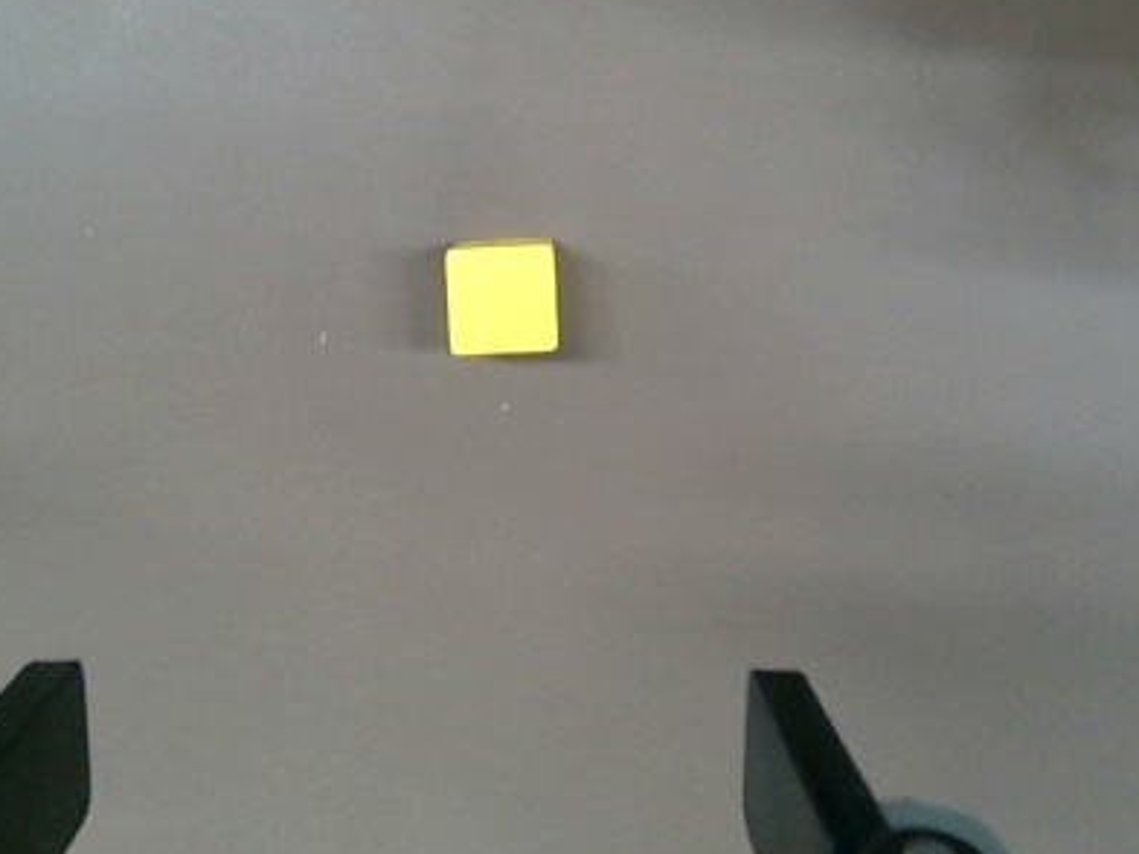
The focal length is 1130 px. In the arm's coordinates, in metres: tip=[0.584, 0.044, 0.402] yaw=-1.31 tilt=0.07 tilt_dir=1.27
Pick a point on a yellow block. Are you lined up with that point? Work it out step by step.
Yellow block: at (504, 283)
Spot straight below the gripper: (515, 358)
Offset right in the picture ≈ -0.004 m
Offset up in the picture ≈ 0.034 m
Picture right, in the arm's axes = (cos(yaw), sin(yaw)) = (cos(-1.31), sin(-1.31)) = (0.258, -0.966)
Picture up, in the arm's axes = (-sin(yaw), cos(yaw)) = (0.966, 0.258)
Move = offset right · picture right + offset up · picture up = -0.004 · (0.258, -0.966) + 0.034 · (0.966, 0.258) = (0.032, 0.013) m
Goal = tip + move = (0.584, 0.044) + (0.032, 0.013) = (0.616, 0.057) m
Distance to move = √(0.032² + 0.013²) = 0.035 m
Lined up (within 0.02 m)? 0.035 ≥ 0.02, so no
